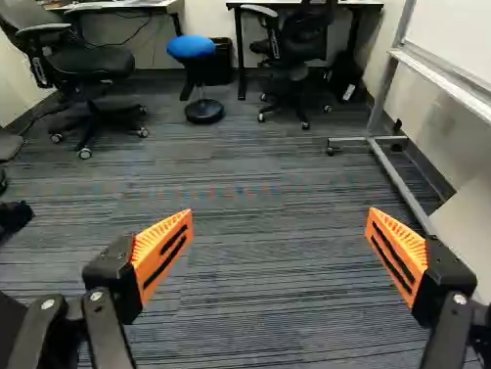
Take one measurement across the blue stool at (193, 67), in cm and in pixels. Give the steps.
Real span ≈ 62.4 cm
Edge pixels: (189, 35), (202, 123)
Span in pixels = √((202 - 189)² + (123 - 35)²) = 89 px
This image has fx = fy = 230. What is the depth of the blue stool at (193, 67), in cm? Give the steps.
Distance = focal length × real span / span in pixels = 230 × 62.4 / 89 = 161.3 cm
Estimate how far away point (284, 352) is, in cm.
79.4
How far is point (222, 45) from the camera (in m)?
2.27
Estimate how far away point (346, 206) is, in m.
1.28
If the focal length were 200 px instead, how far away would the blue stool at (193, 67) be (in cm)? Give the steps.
Distance = focal length × real span / span in pixels = 200 × 62.4 / 89 = 140.2 cm
